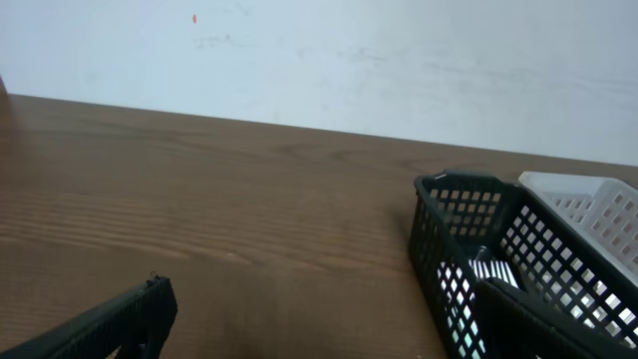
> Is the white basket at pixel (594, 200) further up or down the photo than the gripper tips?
up
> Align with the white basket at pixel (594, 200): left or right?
right
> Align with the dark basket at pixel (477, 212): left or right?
right
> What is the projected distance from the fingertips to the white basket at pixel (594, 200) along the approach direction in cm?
25.9 cm
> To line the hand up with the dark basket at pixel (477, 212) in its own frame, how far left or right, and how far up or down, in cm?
right: 17.2 cm and down: 11.7 cm
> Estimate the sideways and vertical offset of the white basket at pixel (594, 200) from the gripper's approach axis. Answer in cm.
right: 32.3 cm and down: 11.6 cm
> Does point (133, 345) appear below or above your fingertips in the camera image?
below
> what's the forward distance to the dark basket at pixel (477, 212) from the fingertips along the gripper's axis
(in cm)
23.4 cm
